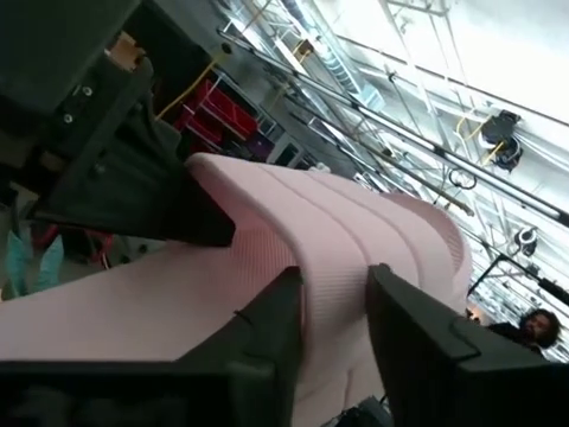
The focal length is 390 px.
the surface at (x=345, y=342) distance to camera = 4.1 inches
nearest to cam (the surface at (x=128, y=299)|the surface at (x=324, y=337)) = the surface at (x=324, y=337)
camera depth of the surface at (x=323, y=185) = 5.8 inches
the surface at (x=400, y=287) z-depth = 3.5 inches
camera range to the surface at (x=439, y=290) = 5.1 inches
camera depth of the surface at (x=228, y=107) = 178.5 inches
